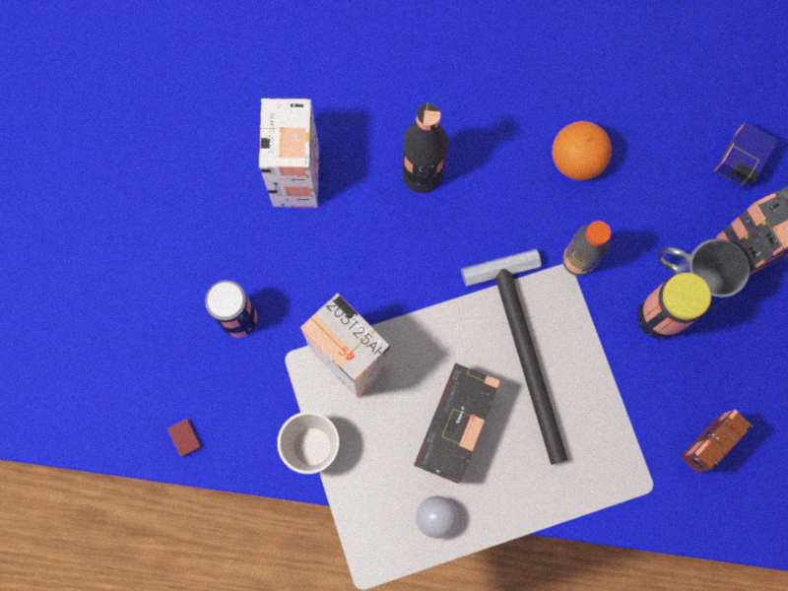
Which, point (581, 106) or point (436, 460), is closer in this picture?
point (436, 460)

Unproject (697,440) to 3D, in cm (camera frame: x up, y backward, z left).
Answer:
(-20.0, -145.4, -41.7)

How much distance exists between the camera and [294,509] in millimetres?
2036

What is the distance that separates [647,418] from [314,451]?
1.531 feet

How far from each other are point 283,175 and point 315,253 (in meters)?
0.16

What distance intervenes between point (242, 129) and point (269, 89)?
0.244 ft

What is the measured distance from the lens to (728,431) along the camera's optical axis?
1403 mm

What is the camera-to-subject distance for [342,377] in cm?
141.4

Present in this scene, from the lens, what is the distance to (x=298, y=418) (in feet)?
4.62

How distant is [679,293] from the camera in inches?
53.73

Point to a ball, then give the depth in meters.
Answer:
[436,517], 1.392 meters

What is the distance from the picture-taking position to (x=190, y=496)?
2040 mm

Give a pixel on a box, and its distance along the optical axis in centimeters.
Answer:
(716,441), 140.0 centimeters

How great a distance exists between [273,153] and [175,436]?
413 mm

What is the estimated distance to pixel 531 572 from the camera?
6.608 feet

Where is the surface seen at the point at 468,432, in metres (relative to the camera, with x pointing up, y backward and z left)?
(-0.182, -1.402, -0.098)

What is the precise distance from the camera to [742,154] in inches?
59.82

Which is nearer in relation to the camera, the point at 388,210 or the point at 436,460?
the point at 436,460
